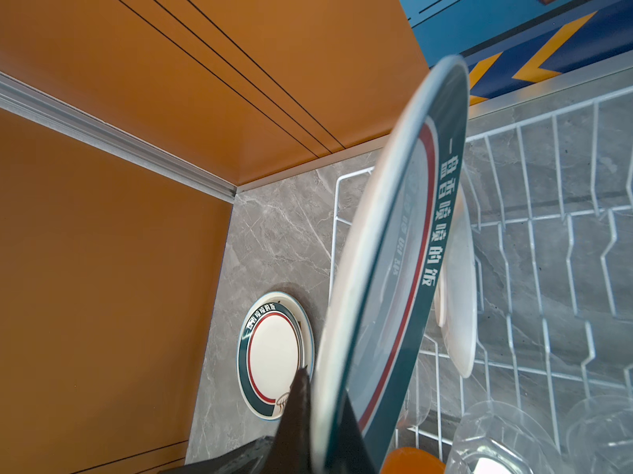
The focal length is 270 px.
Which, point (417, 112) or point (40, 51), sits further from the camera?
point (40, 51)

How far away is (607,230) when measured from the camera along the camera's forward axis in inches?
10.56

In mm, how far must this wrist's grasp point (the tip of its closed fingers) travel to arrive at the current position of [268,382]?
455

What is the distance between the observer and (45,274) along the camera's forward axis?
510 millimetres

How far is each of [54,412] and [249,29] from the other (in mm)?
714

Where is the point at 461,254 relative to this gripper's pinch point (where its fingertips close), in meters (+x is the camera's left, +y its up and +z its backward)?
(-0.105, 0.036, -0.096)

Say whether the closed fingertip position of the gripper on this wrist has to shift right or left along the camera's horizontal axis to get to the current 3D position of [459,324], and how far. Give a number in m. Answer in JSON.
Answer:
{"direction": "right", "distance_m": 0.101}

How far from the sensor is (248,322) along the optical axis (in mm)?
549

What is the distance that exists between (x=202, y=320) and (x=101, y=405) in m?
0.243

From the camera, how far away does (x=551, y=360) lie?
27.3cm

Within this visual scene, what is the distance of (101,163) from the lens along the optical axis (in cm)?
58.1

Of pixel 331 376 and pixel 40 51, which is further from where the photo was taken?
pixel 40 51

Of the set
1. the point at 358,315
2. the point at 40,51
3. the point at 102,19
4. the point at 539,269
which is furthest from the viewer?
the point at 40,51

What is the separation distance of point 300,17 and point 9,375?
2.351 ft

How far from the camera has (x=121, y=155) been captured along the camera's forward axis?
608 mm

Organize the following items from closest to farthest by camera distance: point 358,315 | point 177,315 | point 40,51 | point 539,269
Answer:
point 358,315 → point 539,269 → point 40,51 → point 177,315

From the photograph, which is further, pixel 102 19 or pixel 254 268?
pixel 254 268

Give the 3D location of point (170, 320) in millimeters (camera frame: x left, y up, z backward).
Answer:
(364, -195, -670)

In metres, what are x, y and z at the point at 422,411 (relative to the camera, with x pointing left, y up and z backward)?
(-0.131, -0.202, -0.332)

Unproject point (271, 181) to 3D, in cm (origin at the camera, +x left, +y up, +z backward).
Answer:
(11.5, 13.2, -67.4)

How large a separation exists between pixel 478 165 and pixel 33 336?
0.797m

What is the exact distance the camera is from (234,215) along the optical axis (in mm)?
739

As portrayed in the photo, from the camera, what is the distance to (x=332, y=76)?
1.289 ft

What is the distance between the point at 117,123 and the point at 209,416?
0.630 m

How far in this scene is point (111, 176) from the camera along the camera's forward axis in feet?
1.949

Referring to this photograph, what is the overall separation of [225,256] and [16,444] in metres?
0.469

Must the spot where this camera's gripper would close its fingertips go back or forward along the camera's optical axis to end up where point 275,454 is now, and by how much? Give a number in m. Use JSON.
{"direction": "back", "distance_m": 0.035}
